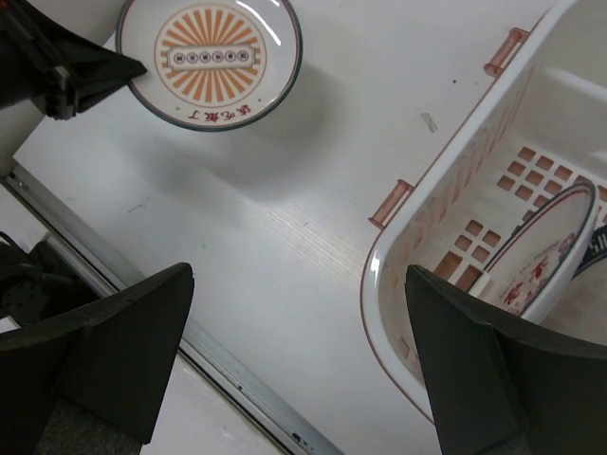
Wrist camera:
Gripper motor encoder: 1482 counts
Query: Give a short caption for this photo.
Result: A robot's wrist view of a white table with patterned dishes and a plastic basket.
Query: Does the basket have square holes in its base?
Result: Yes, it does.
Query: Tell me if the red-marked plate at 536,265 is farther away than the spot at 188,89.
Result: No.
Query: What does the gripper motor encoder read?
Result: 1482 counts
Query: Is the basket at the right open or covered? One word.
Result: Open
